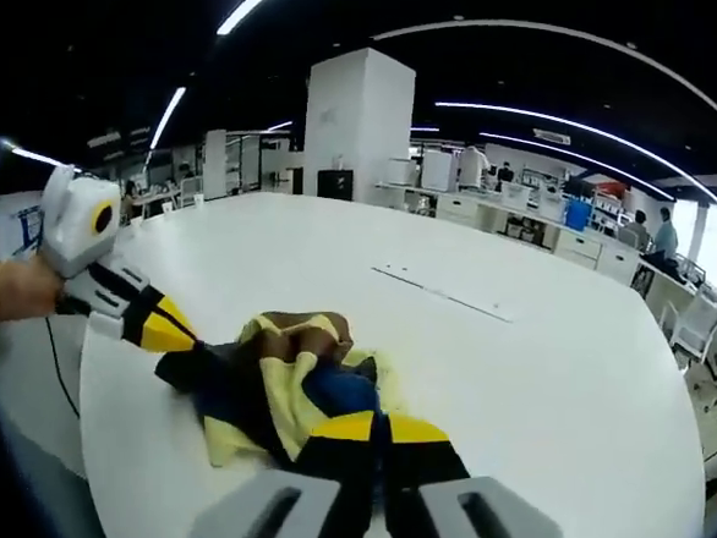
What is the depth value of the surface at 524,187?
70.1 inches
What is the depth value of the surface at 409,116?
118.6 inches
What is the depth value of the surface at 366,423?
3.5 inches
What is the depth value of the white table at pixel 520,346?
11.6 inches
What is the depth value of the garment at pixel 275,383?
5.1 inches
What is the depth value of the white pillar at pixel 346,126?
104.4 inches
For the surface at 558,142 and the surface at 519,303, how much farther from the camera is the first?
143.8 inches
Camera distance of the surface at 252,173?
225.8 inches
